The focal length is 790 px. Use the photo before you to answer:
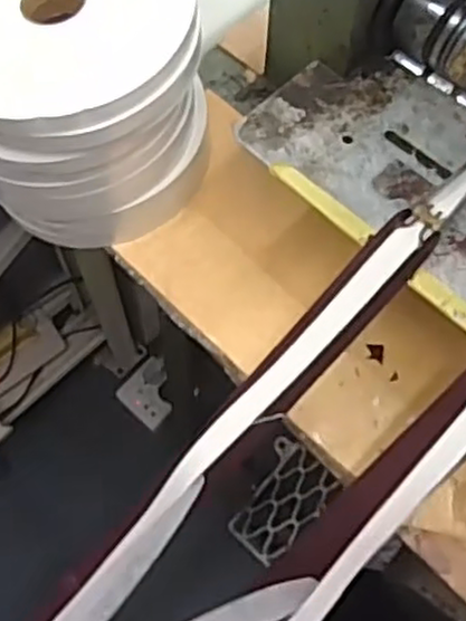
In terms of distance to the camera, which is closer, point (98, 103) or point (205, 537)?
point (98, 103)

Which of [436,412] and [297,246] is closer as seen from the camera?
[436,412]

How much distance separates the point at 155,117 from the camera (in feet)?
1.524

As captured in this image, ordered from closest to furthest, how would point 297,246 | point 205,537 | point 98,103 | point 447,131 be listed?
point 98,103 → point 447,131 → point 297,246 → point 205,537

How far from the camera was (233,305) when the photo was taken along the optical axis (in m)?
0.541

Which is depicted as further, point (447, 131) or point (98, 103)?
point (447, 131)

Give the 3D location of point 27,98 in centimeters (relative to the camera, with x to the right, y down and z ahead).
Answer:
(-11.4, -11.7, 41.8)

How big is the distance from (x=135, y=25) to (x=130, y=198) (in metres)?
0.130

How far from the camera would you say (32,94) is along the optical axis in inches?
16.51

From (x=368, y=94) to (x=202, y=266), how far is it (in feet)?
0.533

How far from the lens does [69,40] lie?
17.04 inches

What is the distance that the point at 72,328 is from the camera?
3.706ft

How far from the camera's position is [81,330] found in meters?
1.132

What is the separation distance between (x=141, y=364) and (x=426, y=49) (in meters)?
0.902

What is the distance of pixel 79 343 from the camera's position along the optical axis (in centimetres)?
113.7

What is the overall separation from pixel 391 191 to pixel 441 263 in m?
0.052

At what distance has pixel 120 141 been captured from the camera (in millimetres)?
456

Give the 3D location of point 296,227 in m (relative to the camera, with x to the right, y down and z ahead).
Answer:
(0.045, -0.060, 0.563)

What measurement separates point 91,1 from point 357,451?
32.2 cm

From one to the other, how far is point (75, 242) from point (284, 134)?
17.0 cm

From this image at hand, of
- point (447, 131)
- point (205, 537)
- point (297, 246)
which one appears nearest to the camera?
point (447, 131)

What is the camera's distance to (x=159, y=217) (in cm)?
57.0

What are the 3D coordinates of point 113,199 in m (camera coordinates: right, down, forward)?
(-0.082, -0.076, 0.526)
